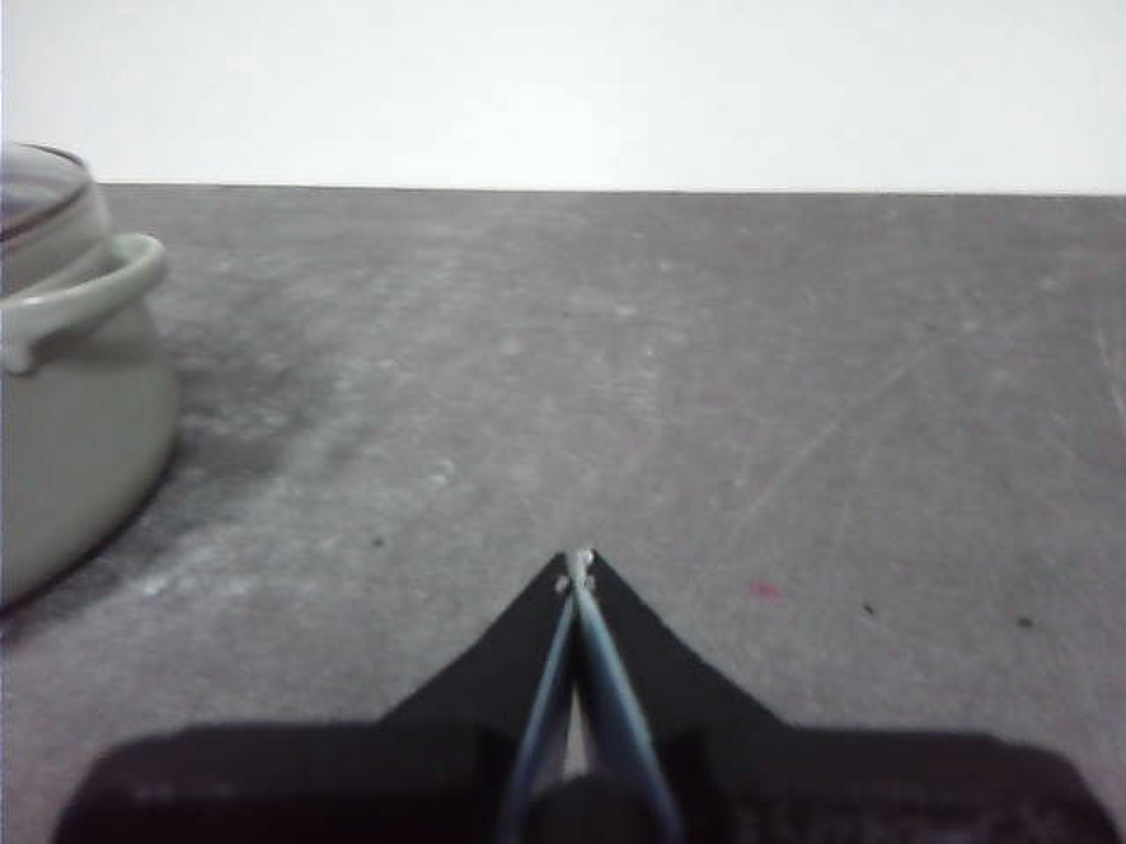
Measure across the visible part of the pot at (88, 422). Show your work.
Actual size ~ 15.2 cm
Edge pixels: (87, 173), (87, 549)
Size in pixels = 549 - 173 = 376 px
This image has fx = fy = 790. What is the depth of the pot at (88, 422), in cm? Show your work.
Distance = focal length * actual size / size in pixels = 790 * 15.2 / 376 = 31.9 cm
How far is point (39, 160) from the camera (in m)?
0.36
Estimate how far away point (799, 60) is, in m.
0.67
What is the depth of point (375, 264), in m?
0.62
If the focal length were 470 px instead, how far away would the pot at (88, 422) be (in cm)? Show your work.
Distance = focal length * actual size / size in pixels = 470 * 15.2 / 376 = 19.0 cm
